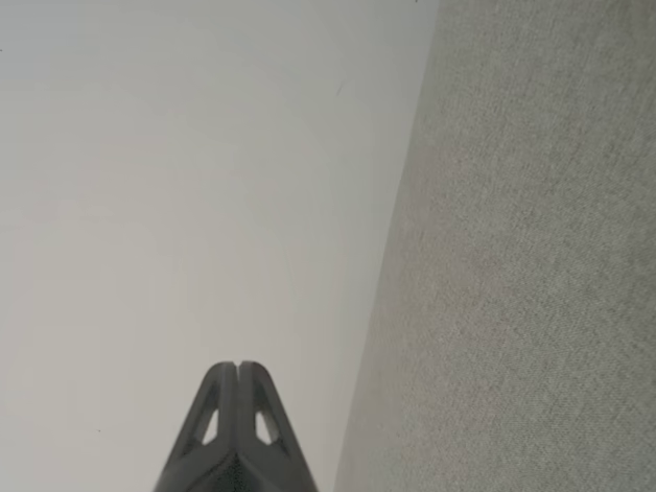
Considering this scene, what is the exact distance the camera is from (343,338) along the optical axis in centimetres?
66.4

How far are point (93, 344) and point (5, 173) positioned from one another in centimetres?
21.4

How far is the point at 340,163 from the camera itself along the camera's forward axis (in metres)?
0.62

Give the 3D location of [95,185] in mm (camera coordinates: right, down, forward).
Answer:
(-253, -69, 546)

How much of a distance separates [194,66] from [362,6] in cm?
18.0

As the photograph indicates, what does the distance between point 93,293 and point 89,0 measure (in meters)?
0.30

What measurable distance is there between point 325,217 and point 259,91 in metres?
0.16

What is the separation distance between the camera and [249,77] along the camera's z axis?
0.57m

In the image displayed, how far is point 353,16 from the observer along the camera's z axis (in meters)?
0.58

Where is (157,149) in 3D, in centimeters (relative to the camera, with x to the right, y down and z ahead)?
(-18.4, -10.5, 55.6)

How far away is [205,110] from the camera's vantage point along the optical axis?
561 mm

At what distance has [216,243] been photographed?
596 mm

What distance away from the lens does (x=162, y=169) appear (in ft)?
1.84

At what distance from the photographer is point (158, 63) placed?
0.54 metres

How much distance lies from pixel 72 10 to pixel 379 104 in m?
0.33

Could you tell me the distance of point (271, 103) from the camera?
0.58 meters

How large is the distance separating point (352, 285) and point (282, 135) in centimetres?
20.3

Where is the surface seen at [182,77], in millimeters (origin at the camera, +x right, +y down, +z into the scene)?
(-151, -174, 546)
